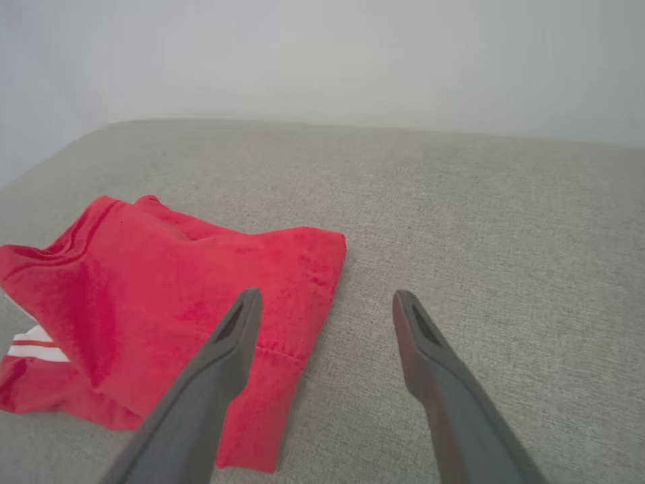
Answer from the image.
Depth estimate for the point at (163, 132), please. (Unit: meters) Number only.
0.523
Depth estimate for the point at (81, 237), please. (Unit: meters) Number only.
0.235
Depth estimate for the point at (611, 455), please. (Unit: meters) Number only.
0.143
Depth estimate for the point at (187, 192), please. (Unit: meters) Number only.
0.352
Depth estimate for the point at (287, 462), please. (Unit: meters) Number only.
0.168
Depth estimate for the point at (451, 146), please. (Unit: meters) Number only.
0.347
